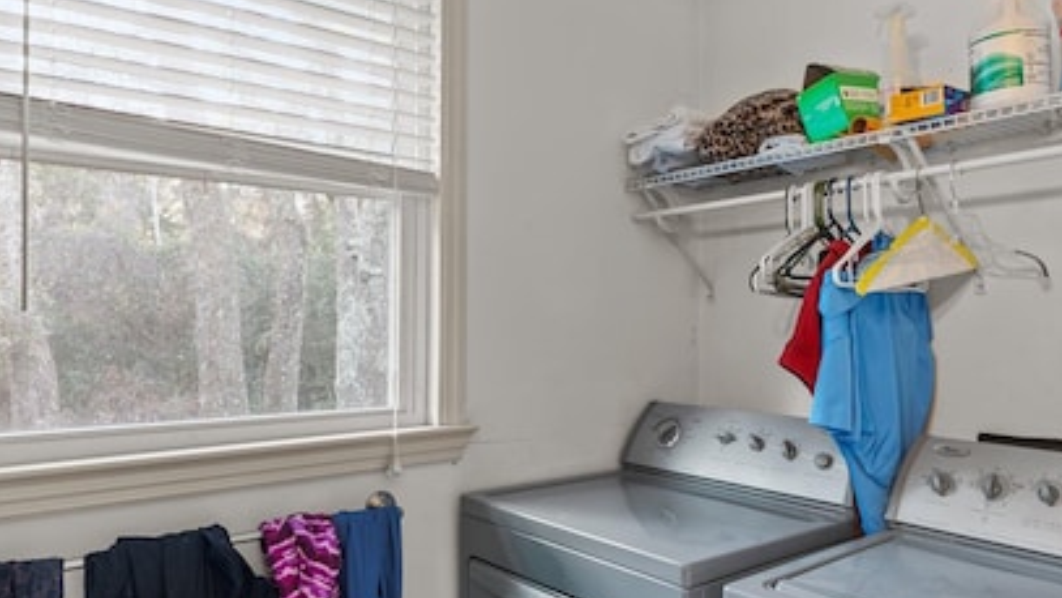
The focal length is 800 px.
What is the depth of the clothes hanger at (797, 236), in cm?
184.9
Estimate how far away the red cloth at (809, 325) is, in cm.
172.2
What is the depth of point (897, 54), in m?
1.729
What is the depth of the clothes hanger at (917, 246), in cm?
157.0
